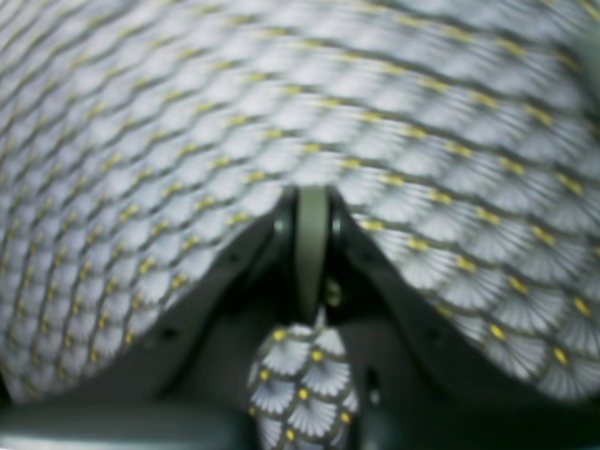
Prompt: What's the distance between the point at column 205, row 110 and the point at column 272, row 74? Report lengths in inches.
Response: 2.0

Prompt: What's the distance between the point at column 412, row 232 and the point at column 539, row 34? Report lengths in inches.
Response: 4.6

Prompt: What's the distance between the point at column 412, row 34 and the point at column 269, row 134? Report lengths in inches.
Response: 3.9

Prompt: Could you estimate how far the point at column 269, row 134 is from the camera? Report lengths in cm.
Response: 21.4

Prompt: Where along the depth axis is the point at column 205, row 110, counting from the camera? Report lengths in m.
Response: 0.227

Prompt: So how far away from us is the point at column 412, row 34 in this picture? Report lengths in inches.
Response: 7.4

